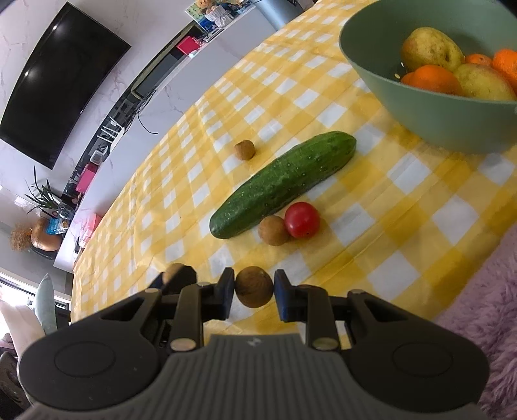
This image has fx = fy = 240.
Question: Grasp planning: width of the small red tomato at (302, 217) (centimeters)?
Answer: 2.8

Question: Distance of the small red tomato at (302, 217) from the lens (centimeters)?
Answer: 18.1

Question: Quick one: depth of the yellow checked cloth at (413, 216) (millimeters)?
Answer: 145

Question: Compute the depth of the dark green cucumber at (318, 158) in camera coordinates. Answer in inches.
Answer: 7.2

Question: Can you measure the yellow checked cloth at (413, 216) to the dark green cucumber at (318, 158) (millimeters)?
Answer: 86

